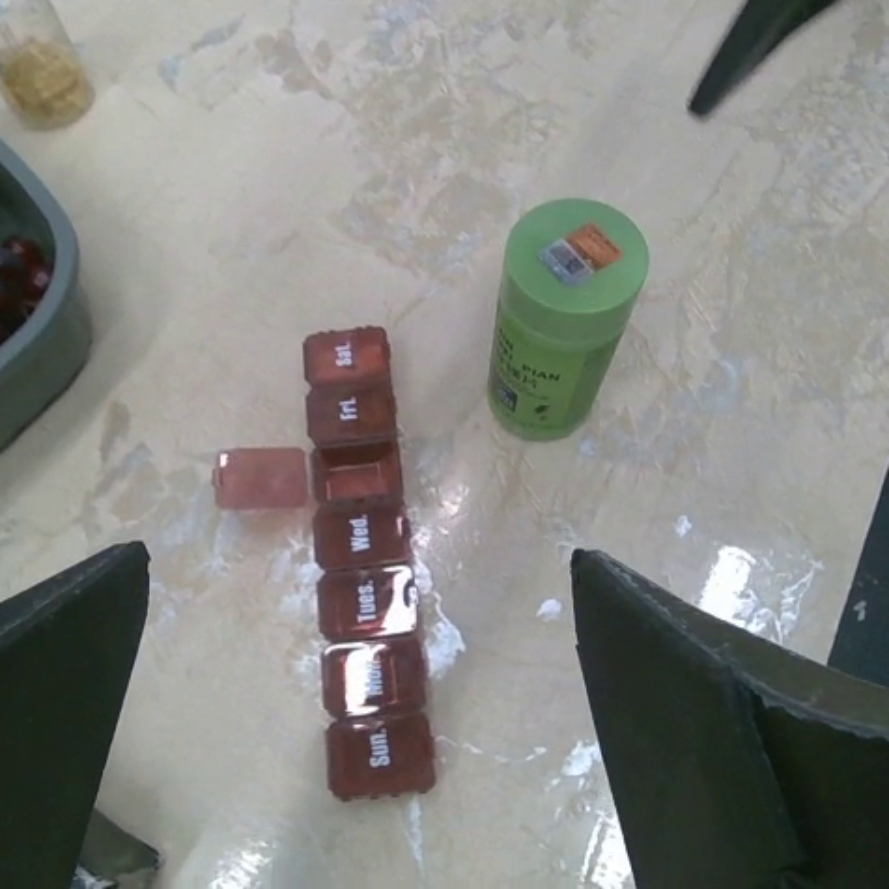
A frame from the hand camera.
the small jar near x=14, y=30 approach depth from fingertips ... 34 cm
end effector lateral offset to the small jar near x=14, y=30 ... left: 19 cm
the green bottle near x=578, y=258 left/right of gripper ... right
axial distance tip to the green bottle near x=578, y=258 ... 13 cm
